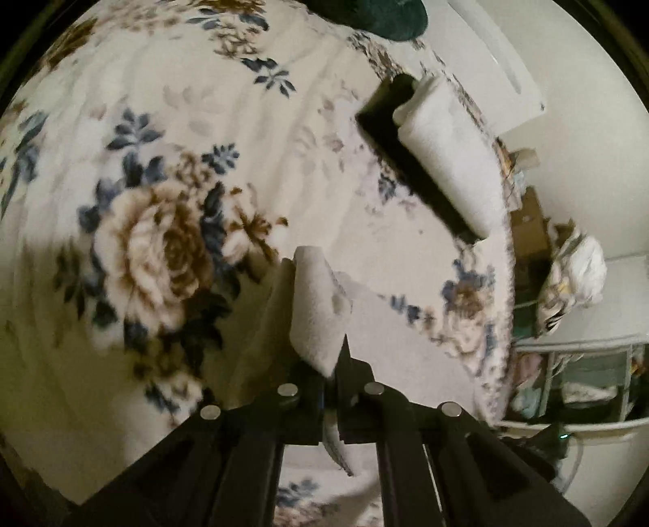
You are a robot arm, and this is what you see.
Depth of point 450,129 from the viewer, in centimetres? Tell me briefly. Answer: The depth of point 450,129 is 28.8 cm.
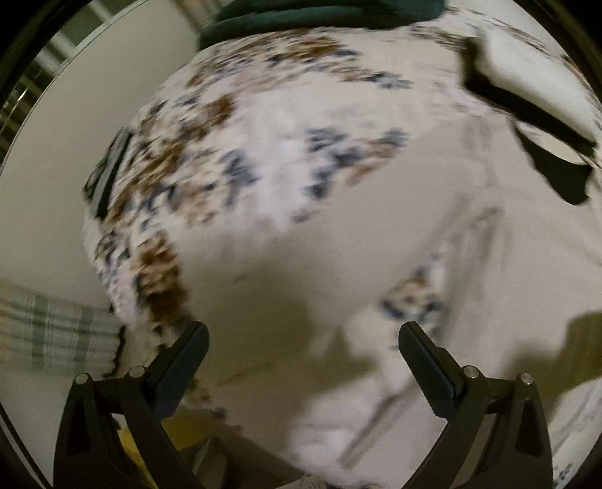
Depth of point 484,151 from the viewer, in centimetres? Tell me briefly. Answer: The depth of point 484,151 is 20.0 cm.
